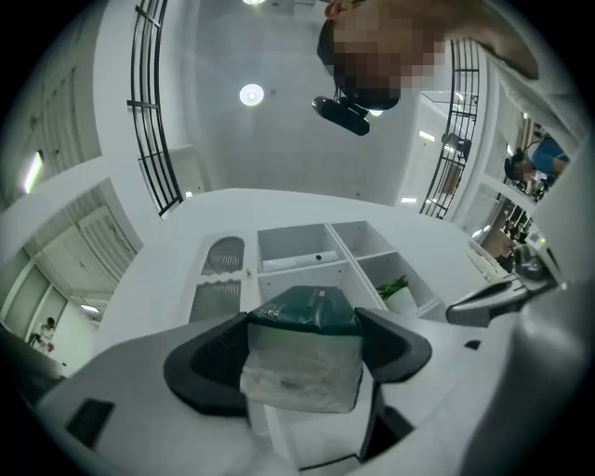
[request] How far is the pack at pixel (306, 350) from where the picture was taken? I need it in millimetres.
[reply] The depth is 88 mm.
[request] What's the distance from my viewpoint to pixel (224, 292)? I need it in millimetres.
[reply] Looks like 435 mm.
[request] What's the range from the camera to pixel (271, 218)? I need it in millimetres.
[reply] 1301 mm, roughly.
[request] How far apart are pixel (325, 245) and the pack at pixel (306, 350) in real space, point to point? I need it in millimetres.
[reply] Best guess: 739 mm.
